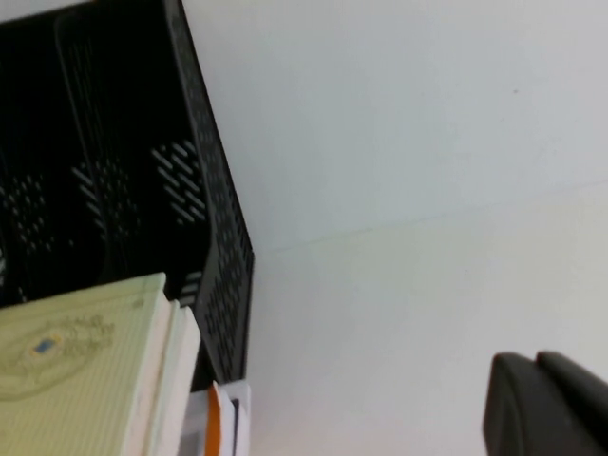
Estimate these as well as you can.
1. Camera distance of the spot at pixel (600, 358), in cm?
Approximately 42.0 centimetres.
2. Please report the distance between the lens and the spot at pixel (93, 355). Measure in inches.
Roughly 10.8 inches.
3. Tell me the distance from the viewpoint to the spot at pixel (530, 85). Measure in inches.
Approximately 22.3 inches.
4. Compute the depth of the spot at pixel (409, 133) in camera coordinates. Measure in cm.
59.2 centimetres, roughly.
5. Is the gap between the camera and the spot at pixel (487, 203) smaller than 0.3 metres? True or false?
False.
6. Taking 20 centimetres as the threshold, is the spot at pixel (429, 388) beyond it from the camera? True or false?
True.
